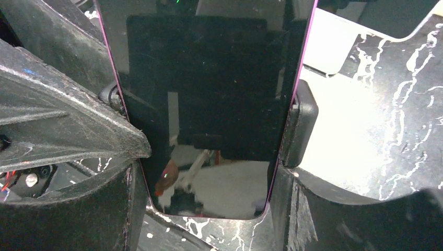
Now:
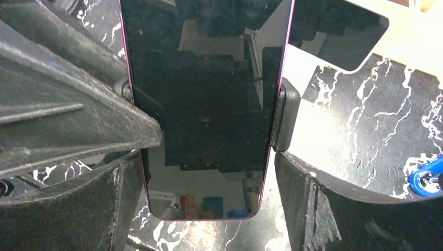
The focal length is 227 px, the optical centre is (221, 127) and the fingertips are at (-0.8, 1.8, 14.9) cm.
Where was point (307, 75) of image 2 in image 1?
[345, 47]
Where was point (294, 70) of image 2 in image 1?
[330, 41]
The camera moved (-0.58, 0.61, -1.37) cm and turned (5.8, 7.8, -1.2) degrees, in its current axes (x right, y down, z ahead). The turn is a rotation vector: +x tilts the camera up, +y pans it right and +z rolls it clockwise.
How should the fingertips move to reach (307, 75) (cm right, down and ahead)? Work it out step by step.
In image 1: (345, 47)
Lens distortion: small
With the camera's turn undone = (345, 47) rotated by (-5.8, -7.8, 1.2) degrees = (306, 78)
Disparity in y = 78 - 75 = 3 px, too small to triangulate
Estimated depth: about 34.6 cm
Right of the camera = (x - centre x) * depth / focal length = (307 - 221) * 34.6 / 227 = 13.1 cm
Down from the camera = (y - centre y) * depth / focal length = (75 - 127) * 34.6 / 227 = -7.9 cm
Offset = (right, down, depth) - fingertips = (13.1, -7.9, 34.6) - (-0.8, 1.8, 14.9) = (13.9, -9.7, 19.7) cm
If I closed now, would that point be between the fingertips? no
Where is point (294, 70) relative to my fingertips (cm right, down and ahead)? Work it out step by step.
In image 1: (330, 41)
Lens distortion: small
With the camera's turn undone = (330, 41) rotated by (-5.8, -7.8, 1.2) degrees = (293, 72)
Disparity in y = 72 - 70 = 2 px, too small to triangulate
Estimated depth: about 34.9 cm
Right of the camera: about 11.3 cm
Down from the camera: about -8.9 cm
Offset = (right, down, depth) - fingertips = (11.3, -8.9, 34.9) - (-0.8, 1.8, 14.9) = (12.1, -10.7, 20.0) cm
If I closed now, would that point be between the fingertips? no
